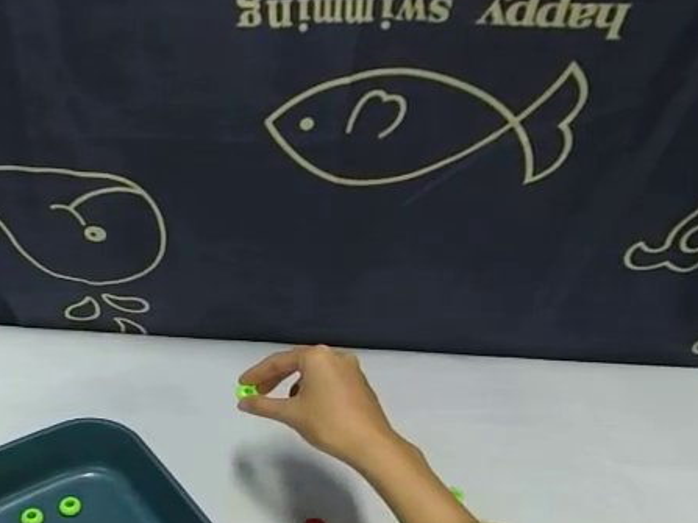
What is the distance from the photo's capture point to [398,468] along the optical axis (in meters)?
0.457

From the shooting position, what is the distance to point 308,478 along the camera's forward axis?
627mm

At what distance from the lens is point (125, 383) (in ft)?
2.279

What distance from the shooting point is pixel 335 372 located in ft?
1.659

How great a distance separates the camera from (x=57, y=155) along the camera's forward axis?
558 millimetres

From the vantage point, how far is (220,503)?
1.929ft

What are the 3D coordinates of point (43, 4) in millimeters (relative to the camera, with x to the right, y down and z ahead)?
(-202, -194, 476)

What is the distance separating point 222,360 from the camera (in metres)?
0.744

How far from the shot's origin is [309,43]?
54.1 cm

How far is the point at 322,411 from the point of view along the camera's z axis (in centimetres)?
48.2
